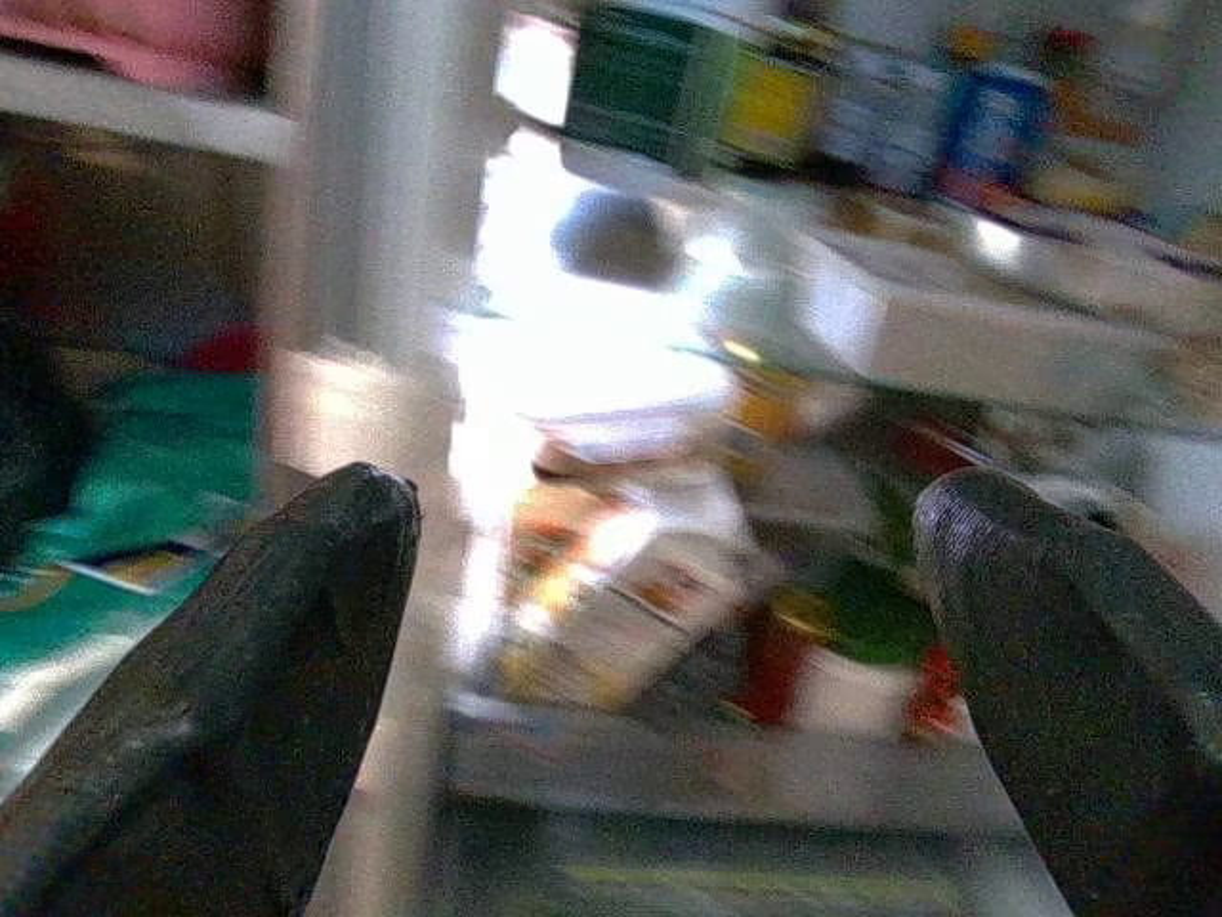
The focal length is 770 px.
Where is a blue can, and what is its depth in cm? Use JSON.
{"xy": [995, 134], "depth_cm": 56.7}
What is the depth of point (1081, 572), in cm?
7.0
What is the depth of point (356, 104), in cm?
20.7
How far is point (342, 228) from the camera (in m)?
0.221
